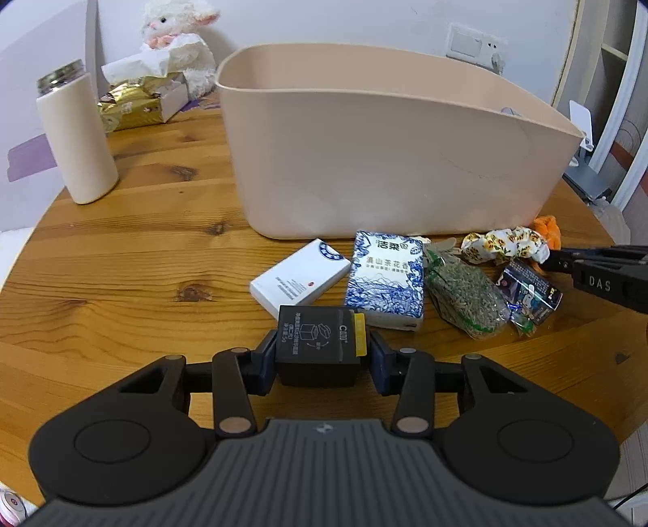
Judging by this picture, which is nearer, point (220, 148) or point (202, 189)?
point (202, 189)

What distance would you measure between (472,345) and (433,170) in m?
0.114

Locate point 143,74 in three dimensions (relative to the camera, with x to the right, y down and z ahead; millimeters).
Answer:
(-293, -302, 349)

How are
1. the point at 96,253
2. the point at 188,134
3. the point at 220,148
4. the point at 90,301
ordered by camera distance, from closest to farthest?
the point at 90,301, the point at 96,253, the point at 220,148, the point at 188,134

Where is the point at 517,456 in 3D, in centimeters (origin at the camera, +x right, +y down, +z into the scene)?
(3.9, 3.9, 4.2)

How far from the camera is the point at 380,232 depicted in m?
0.217

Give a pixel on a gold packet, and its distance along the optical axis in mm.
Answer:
(129, 104), 350 mm

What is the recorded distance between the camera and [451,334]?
0.589 ft

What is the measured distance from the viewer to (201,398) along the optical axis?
0.143m

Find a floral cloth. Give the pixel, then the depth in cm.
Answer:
(507, 242), 18.4 cm

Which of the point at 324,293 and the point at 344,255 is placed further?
the point at 344,255

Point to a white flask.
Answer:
(76, 138)

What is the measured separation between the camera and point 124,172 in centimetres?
29.0

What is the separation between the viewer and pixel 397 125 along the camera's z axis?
0.145m

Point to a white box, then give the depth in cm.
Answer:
(299, 276), 18.6 cm

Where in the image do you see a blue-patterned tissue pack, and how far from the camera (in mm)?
(386, 280), 178 mm

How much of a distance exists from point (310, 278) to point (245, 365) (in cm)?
9.1

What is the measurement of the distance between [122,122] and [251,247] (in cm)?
37.7

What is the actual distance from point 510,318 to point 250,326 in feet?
0.560

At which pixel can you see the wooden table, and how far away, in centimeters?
[121,252], 20.9 centimeters

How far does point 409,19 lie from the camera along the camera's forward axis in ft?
1.546

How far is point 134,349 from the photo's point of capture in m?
0.157

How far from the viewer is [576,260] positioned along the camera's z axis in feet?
0.507
